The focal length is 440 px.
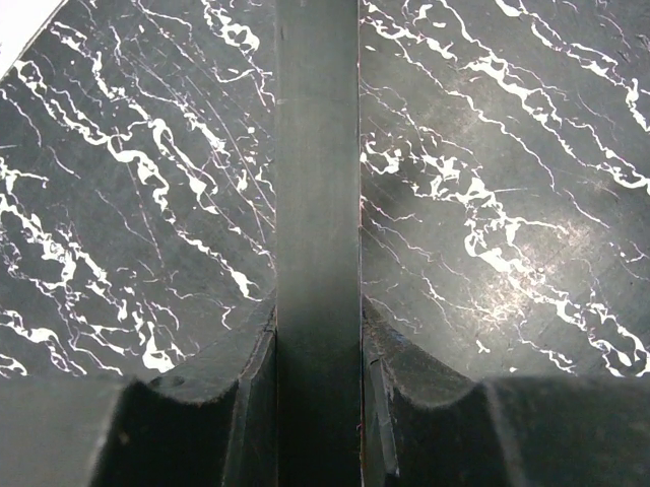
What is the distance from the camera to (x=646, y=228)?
1.303 feet

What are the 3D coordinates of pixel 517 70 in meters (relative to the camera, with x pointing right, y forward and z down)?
(0.182, 0.413, -0.164)

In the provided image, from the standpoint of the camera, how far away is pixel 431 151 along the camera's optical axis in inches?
16.67

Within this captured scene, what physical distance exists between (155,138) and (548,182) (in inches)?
15.55

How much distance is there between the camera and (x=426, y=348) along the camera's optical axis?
42.4 cm

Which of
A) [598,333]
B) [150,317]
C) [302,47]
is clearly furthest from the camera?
[150,317]

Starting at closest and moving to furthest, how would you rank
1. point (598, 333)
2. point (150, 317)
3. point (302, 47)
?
point (302, 47) < point (598, 333) < point (150, 317)

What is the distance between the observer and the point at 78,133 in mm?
474

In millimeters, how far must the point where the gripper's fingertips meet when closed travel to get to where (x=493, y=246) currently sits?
312

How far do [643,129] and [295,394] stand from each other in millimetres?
444

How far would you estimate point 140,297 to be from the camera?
46.4cm

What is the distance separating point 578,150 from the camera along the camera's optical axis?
1.330ft

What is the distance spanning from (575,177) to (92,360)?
0.524 m

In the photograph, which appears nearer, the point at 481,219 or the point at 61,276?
the point at 481,219

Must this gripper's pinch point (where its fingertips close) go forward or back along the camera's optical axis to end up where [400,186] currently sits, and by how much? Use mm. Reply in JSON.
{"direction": "forward", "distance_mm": 278}

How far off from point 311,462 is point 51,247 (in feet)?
1.587

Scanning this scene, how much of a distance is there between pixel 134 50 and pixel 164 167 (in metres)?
0.131

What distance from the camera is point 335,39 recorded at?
101mm

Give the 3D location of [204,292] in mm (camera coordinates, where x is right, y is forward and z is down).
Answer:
(-124, 454, 51)

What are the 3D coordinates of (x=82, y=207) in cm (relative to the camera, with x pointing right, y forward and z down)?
(-26.2, 47.3, -3.9)

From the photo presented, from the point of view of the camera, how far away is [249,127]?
0.447 metres

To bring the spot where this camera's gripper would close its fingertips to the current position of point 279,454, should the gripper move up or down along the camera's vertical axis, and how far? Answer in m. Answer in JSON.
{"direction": "down", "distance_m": 0.029}

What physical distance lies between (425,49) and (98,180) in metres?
0.364

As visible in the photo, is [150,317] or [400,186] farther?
[150,317]

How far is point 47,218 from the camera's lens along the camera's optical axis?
1.572 feet

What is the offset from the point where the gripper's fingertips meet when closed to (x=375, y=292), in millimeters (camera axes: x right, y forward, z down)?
(51, 281, 29)

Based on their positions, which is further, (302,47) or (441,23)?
(441,23)
